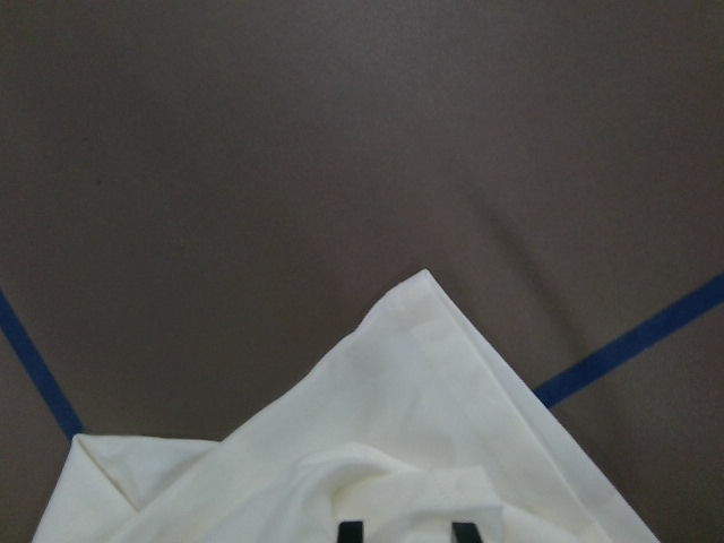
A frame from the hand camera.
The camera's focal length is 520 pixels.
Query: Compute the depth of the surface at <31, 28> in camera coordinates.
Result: 247 mm.
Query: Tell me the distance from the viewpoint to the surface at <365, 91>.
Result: 228 mm.
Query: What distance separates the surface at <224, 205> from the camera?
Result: 235 mm.
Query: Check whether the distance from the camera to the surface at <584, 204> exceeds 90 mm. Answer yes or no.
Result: Yes.
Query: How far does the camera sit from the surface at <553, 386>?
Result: 215 mm.
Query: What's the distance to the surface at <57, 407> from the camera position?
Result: 243 mm.
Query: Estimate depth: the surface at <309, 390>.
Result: 224 mm.
